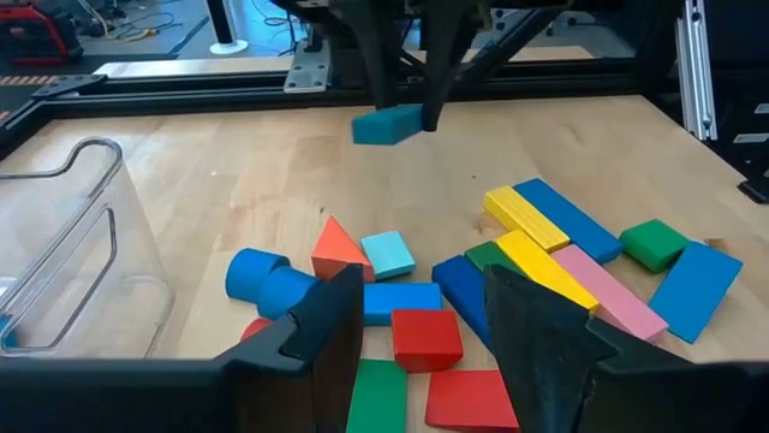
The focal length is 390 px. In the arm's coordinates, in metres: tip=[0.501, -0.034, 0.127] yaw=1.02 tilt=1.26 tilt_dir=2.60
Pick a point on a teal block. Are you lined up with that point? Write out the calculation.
Teal block: pixel (387, 124)
Where the gripper would land, going straight down: below the picture
Error right in the picture ≈ -0.010 m
Error up in the picture ≈ 0.118 m
Picture right, in the arm's axes = (cos(yaw), sin(yaw)) = (cos(1.02), sin(1.02)) = (0.523, 0.852)
Picture up, in the arm's axes = (-sin(yaw), cos(yaw)) = (-0.852, 0.523)
Move = error right * picture right + error up * picture up = -0.010 * (0.523, 0.852) + 0.118 * (-0.852, 0.523) = (-0.106, 0.053) m
Target = tip + move = (0.501, -0.034) + (-0.106, 0.053) = (0.395, 0.019) m
Distance to move = sqrt((-0.106)^2 + 0.053^2) = 0.119 m
Lined up (within 0.02 m)? 0.119 >= 0.02, so no
